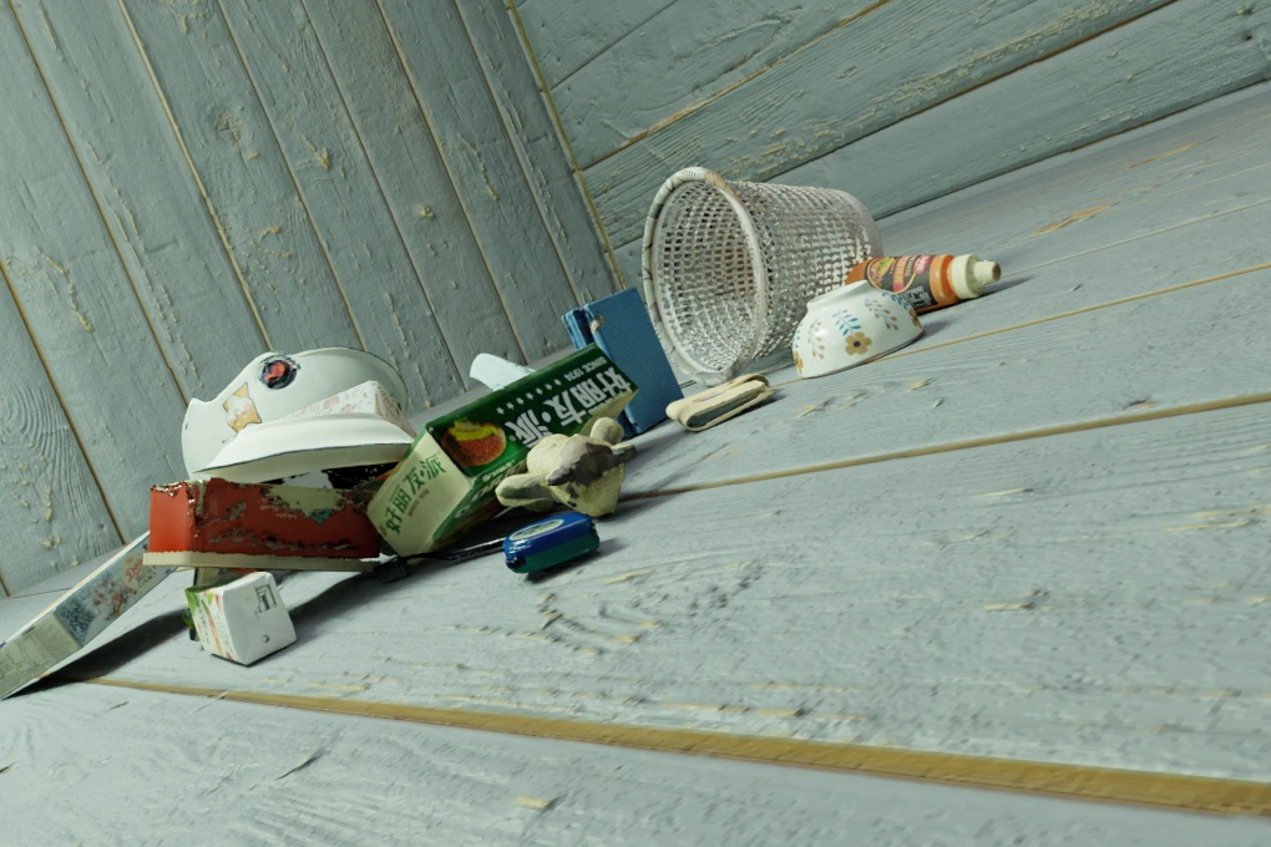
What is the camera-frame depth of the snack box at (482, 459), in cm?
92.7
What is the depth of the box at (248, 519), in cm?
87.6
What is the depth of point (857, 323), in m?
0.976
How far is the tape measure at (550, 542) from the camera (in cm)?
68.6
